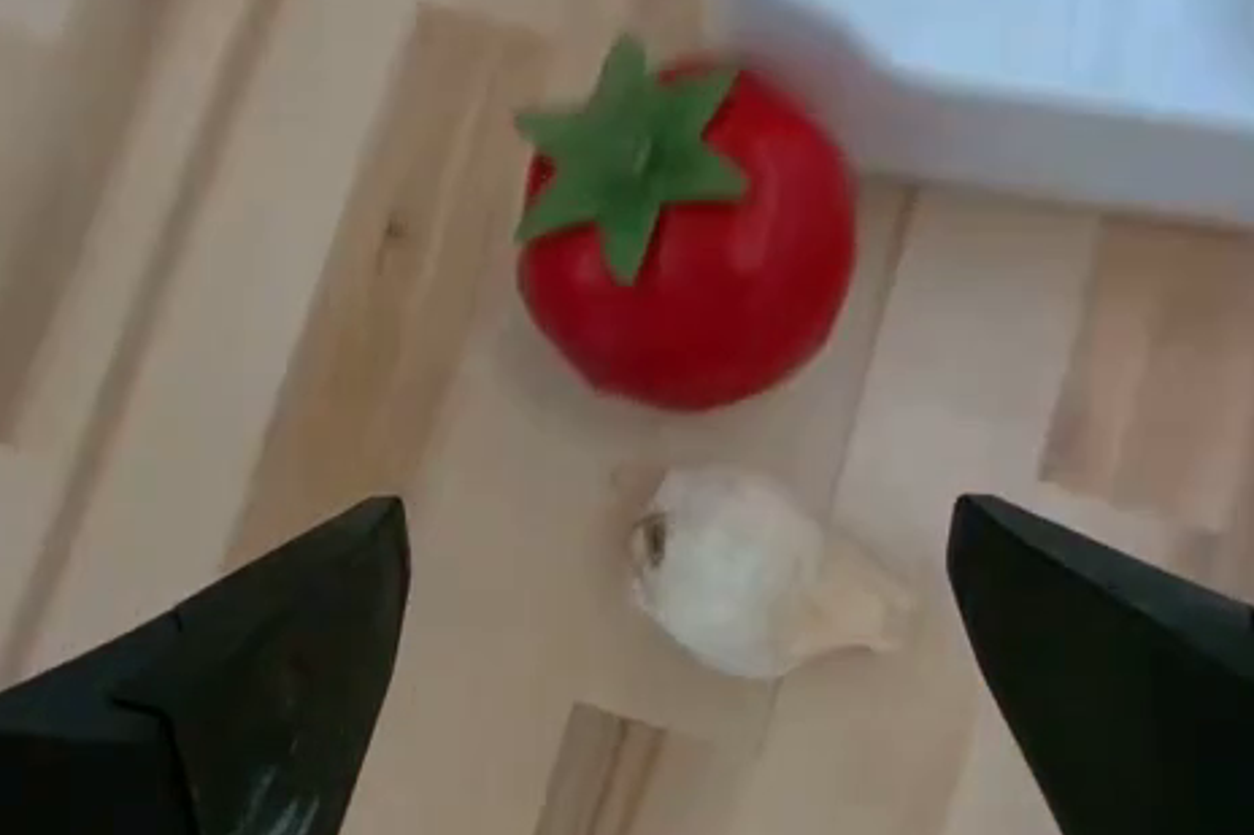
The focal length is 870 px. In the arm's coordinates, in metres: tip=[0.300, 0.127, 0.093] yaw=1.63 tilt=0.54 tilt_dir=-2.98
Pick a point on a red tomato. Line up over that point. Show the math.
Red tomato: at (687, 228)
Going straight down, the gripper lands at: (671, 540)
Gap right in the image ≈ 0.003 m
Gap up in the image ≈ 0.052 m
Image right, in the arm's axes = (cos(yaw), sin(yaw)) = (cos(1.63), sin(1.63)) = (-0.059, 0.998)
Image up, in the arm's axes = (-sin(yaw), cos(yaw)) = (-0.998, -0.059)
Move = gap right · image right + gap up · image up = 0.003 · (-0.059, 0.998) + 0.052 · (-0.998, -0.059) = (-0.052, 0.000) m
Goal = tip + move = (0.300, 0.127) + (-0.052, 0.000) = (0.248, 0.127) m
Distance to move = √((-0.052)² + 0.000²) = 0.052 m
Lined up already (within 0.02 m)? 0.052 ≥ 0.02, so no
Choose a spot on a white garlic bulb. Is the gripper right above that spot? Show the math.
White garlic bulb: at (760, 571)
Going straight down, the gripper lands at: (671, 540)
Gap right in the image ≈ 0.017 m
Gap up in the image ≈ -0.006 m
Image right, in the arm's axes = (cos(yaw), sin(yaw)) = (cos(1.63), sin(1.63)) = (-0.059, 0.998)
Image up, in the arm's axes = (-sin(yaw), cos(yaw)) = (-0.998, -0.059)
Move = gap right · image right + gap up · image up = 0.017 · (-0.059, 0.998) + (-0.006) · (-0.998, -0.059) = (0.005, 0.017) m
Goal = tip + move = (0.300, 0.127) + (0.005, 0.017) = (0.305, 0.144) m
Distance to move = √(0.005² + 0.017²) = 0.018 m
Lined up (within 0.02 m)? 0.018 < 0.02, so yes
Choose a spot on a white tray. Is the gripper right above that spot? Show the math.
White tray: at (1022, 60)
Going straight down, the gripper lands at: (671, 540)
Gap right in the image ≈ 0.088 m
Gap up in the image ≈ 0.115 m
Image right, in the arm's axes = (cos(yaw), sin(yaw)) = (cos(1.63), sin(1.63)) = (-0.059, 0.998)
Image up, in the arm's axes = (-sin(yaw), cos(yaw)) = (-0.998, -0.059)
Move = gap right · image right + gap up · image up = 0.088 · (-0.059, 0.998) + 0.115 · (-0.998, -0.059) = (-0.120, 0.081) m
Goal = tip + move = (0.300, 0.127) + (-0.120, 0.081) = (0.180, 0.208) m
Distance to move = √((-0.120)² + 0.081²) = 0.145 m
Lined up (within 0.02 m)? 0.145 ≥ 0.02, so no
